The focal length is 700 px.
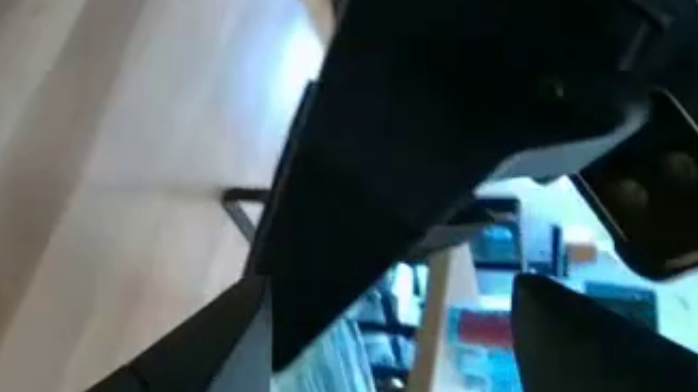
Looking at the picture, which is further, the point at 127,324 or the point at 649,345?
the point at 127,324

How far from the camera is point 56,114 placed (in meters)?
0.286

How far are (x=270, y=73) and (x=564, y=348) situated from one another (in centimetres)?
42.2

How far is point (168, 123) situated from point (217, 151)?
0.057 m

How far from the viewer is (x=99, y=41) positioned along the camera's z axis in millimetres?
311

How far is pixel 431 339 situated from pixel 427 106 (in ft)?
0.779

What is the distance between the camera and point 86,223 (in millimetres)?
309

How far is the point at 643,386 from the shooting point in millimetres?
71

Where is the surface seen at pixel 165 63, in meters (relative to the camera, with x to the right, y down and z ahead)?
(-0.096, -0.070, 0.363)

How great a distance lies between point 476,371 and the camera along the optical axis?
1.354 feet

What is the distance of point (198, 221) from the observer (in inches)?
15.86

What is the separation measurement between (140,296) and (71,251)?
0.195 feet

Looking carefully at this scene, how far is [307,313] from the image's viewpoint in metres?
0.133

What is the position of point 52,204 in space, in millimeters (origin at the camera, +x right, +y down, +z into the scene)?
(-124, 4, 287)

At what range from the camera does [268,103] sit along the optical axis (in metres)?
0.490

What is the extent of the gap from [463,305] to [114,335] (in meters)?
0.185

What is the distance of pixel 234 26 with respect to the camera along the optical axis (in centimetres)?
43.5

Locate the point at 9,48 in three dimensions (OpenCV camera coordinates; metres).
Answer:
(-0.129, -0.056, 0.260)

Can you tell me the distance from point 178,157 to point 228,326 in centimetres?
30.6
